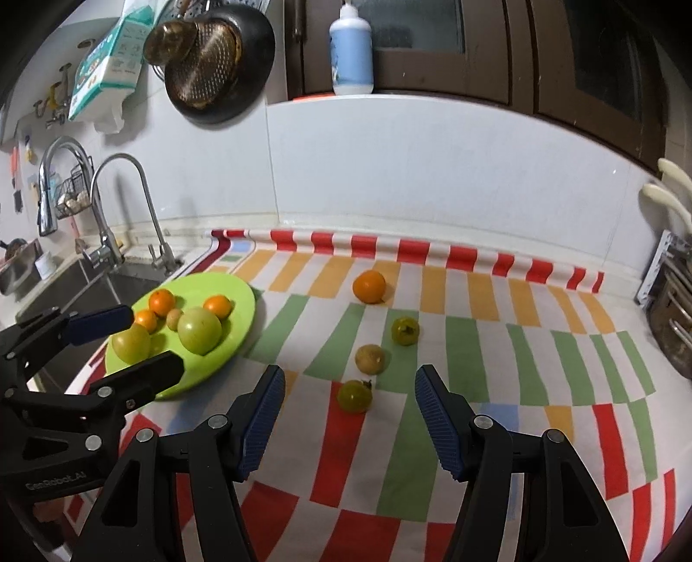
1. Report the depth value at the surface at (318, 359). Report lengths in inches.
10.1 inches.
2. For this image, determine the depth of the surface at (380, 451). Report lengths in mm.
179 millimetres.
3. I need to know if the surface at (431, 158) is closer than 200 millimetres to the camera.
No.
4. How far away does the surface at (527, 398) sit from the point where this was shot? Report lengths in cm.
20.0 centimetres.
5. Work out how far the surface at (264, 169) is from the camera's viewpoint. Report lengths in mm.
381 millimetres.
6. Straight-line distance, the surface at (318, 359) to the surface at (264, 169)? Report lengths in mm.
314 millimetres.
